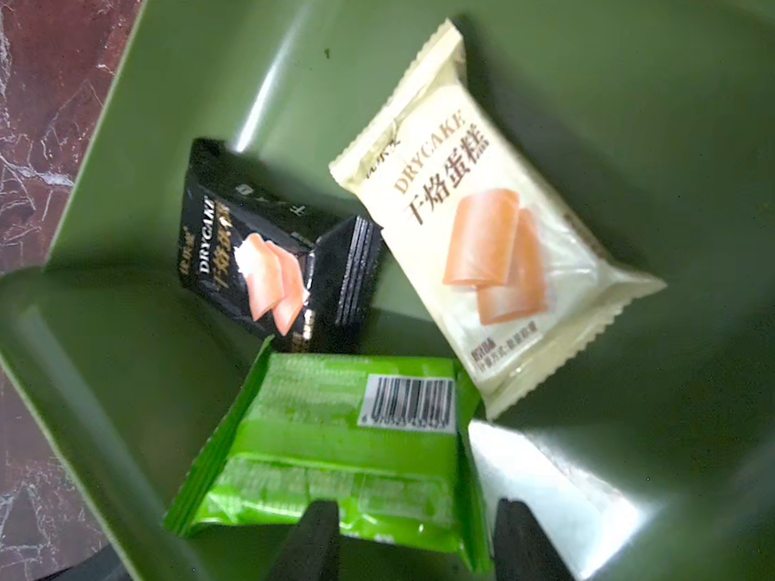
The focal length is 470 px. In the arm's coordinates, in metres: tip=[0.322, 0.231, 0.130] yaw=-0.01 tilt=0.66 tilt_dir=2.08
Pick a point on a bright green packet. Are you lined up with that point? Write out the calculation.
Bright green packet: at (336, 445)
Going straight down, the gripper lands at: (433, 503)
Offset right in the picture ≈ -0.027 m
Offset up in the picture ≈ 0.008 m
Picture right, in the arm's axes = (cos(yaw), sin(yaw)) = (cos(-0.01), sin(-0.01)) = (1.000, -0.010)
Picture up, in the arm's axes = (-sin(yaw), cos(yaw)) = (0.010, 1.000)
Move = offset right × picture right + offset up × picture up = -0.027 × (1.000, -0.010) + 0.008 × (0.010, 1.000) = (-0.027, 0.008) m
New position = tip + move = (0.322, 0.231) + (-0.027, 0.008) = (0.295, 0.239) m
Distance to move = √((-0.027)² + 0.008²) = 0.028 m
Lined up (within 0.02 m)? 0.028 ≥ 0.02, so no
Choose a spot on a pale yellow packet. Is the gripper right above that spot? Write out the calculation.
Pale yellow packet: at (485, 238)
Going straight down, the gripper lands at: (433, 503)
Offset right in the picture ≈ 0.009 m
Offset up in the picture ≈ 0.057 m
Picture right, in the arm's axes = (cos(yaw), sin(yaw)) = (cos(-0.01), sin(-0.01)) = (1.000, -0.010)
Picture up, in the arm's axes = (-sin(yaw), cos(yaw)) = (0.010, 1.000)
Move = offset right × picture right + offset up × picture up = 0.009 × (1.000, -0.010) + 0.057 × (0.010, 1.000) = (0.010, 0.057) m
New position = tip + move = (0.322, 0.231) + (0.010, 0.057) = (0.332, 0.288) m
Distance to move = √(0.010² + 0.057²) = 0.058 m
Lined up (within 0.02 m)? 0.058 ≥ 0.02, so no
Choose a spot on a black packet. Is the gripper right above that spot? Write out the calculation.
Black packet: at (263, 252)
Going straight down, the gripper lands at: (433, 503)
Offset right in the picture ≈ -0.061 m
Offset up in the picture ≈ 0.056 m
Picture right, in the arm's axes = (cos(yaw), sin(yaw)) = (cos(-0.01), sin(-0.01)) = (1.000, -0.010)
Picture up, in the arm's axes = (-sin(yaw), cos(yaw)) = (0.010, 1.000)
Move = offset right × picture right + offset up × picture up = -0.061 × (1.000, -0.010) + 0.056 × (0.010, 1.000) = (-0.060, 0.057) m
New position = tip + move = (0.322, 0.231) + (-0.060, 0.057) = (0.262, 0.288) m
Distance to move = √((-0.060)² + 0.057²) = 0.083 m
Lined up (within 0.02 m)? 0.083 ≥ 0.02, so no
